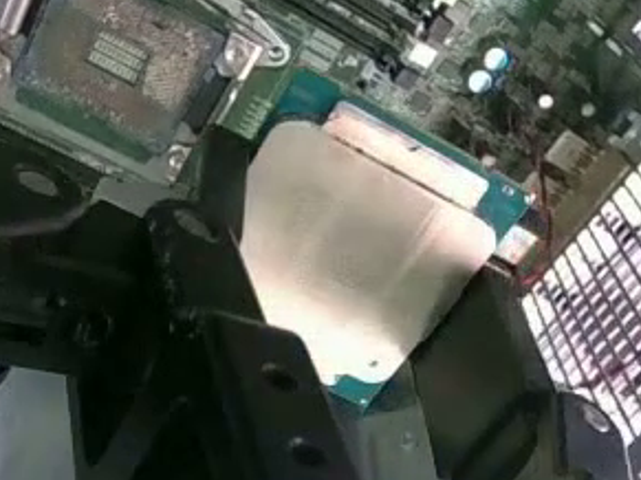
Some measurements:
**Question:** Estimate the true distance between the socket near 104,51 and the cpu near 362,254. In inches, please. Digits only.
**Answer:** 7.3

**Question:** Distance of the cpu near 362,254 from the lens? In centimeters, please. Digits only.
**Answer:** 14.7

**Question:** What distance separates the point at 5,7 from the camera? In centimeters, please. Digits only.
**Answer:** 29.0

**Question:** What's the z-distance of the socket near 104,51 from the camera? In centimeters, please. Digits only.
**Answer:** 30.1

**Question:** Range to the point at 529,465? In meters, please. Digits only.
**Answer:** 0.116

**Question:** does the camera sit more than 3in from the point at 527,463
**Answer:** Yep.

